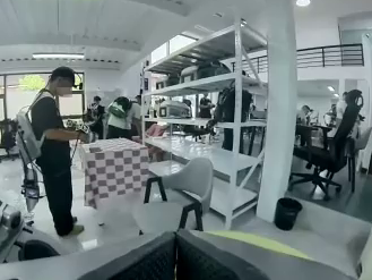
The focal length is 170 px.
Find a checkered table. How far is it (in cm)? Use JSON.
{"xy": [116, 167], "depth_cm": 158.5}
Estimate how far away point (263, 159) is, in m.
1.654
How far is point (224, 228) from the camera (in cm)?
159.6
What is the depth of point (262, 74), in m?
6.452
